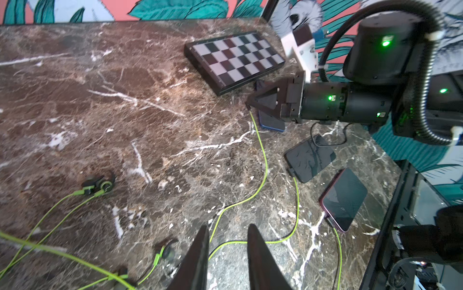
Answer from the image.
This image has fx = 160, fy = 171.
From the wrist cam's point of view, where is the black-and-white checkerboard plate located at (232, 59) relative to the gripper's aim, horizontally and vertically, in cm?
right by 1.2, up by 7.2
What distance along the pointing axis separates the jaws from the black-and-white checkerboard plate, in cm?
39.8
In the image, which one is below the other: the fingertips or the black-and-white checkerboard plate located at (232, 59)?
the fingertips
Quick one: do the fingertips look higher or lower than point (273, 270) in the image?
higher
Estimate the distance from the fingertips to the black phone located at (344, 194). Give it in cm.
38.6
